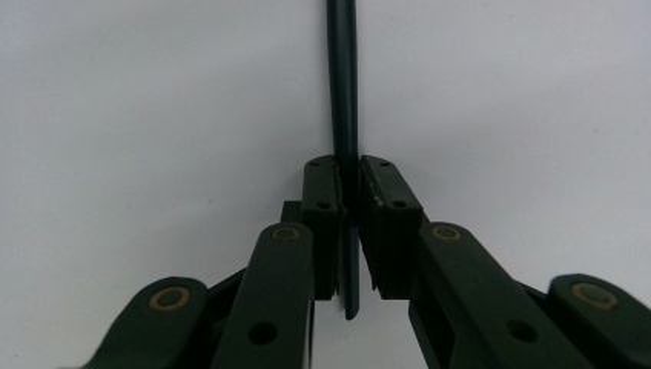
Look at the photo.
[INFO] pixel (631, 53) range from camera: 10 centimetres
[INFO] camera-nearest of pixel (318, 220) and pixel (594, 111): Pixel (318, 220)
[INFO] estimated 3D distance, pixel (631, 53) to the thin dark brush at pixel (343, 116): 9 centimetres
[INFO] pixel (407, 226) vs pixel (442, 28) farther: Pixel (442, 28)
